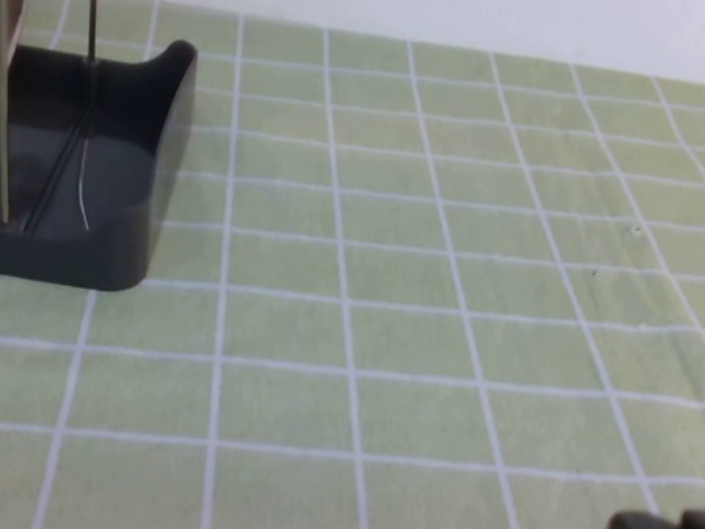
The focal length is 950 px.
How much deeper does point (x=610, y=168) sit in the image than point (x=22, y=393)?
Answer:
It's 8.3 in deeper.
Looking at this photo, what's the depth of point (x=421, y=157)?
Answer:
I'd say 19.9 in.
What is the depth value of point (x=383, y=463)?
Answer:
13.3 in from the camera.
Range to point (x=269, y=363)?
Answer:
Approximately 14.3 in.
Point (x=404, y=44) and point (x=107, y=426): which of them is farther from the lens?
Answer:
Point (x=404, y=44) is the farther one.
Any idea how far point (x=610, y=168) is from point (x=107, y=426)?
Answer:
Around 12.9 in, point to point.
